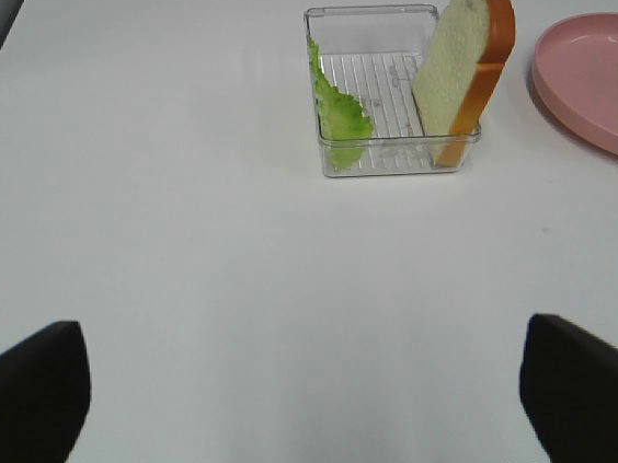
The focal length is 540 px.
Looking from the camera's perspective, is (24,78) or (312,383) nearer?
(312,383)

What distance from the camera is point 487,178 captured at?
0.470 meters

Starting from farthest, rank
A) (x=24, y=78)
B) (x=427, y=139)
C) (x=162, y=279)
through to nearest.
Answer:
(x=24, y=78) → (x=427, y=139) → (x=162, y=279)

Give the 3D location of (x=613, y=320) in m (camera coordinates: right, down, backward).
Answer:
(0.217, 0.063, -0.394)

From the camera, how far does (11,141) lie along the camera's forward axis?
0.486 m

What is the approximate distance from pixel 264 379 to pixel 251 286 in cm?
7.2

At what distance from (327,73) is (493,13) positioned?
0.205 m

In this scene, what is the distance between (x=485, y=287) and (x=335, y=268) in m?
0.112

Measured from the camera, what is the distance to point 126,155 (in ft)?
1.569

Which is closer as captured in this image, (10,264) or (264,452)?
(264,452)

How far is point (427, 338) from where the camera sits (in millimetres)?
382

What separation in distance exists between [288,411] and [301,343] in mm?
47

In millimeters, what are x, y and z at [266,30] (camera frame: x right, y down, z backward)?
(-46, -222, -590)

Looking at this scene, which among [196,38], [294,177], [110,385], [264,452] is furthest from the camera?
[196,38]

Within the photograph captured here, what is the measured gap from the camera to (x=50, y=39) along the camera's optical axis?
22.58 inches

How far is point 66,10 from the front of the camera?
1.983 ft

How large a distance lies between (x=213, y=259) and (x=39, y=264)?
0.426ft

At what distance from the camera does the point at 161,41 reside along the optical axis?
1.890ft

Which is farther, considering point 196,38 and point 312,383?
point 196,38

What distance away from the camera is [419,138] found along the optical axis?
0.436 m

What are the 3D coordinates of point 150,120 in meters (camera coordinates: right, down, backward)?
(-0.149, -0.104, -0.505)

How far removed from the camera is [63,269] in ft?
1.344

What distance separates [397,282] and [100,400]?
0.720 ft
